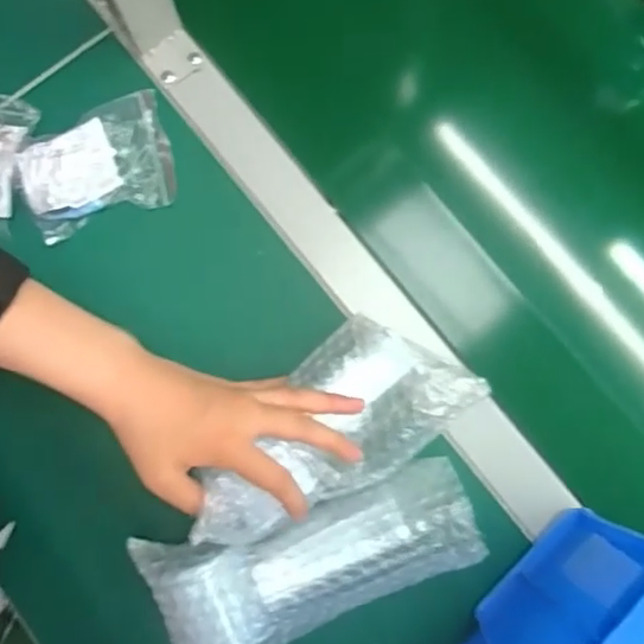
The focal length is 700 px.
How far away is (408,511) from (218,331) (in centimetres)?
19.3

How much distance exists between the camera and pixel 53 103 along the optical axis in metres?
0.521

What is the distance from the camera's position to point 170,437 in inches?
15.92

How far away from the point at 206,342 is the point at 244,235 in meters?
0.084

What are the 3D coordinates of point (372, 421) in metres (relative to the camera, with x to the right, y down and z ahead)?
(0.032, 0.061, 0.458)

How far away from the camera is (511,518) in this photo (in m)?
0.495

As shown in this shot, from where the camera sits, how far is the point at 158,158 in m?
0.504

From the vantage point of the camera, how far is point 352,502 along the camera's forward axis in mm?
449

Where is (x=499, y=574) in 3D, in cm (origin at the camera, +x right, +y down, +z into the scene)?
(11.9, 16.6, 48.8)

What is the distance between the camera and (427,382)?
17.52 inches

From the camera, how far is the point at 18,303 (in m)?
0.381

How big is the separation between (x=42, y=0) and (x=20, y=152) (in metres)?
0.135

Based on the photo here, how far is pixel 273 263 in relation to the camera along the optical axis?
514mm

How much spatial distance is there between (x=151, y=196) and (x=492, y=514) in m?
0.332

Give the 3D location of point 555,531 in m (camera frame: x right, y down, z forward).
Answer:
(0.157, 0.137, 0.485)

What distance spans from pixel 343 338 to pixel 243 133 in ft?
0.592

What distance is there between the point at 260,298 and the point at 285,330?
3.0 centimetres

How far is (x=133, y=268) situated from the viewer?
0.514m
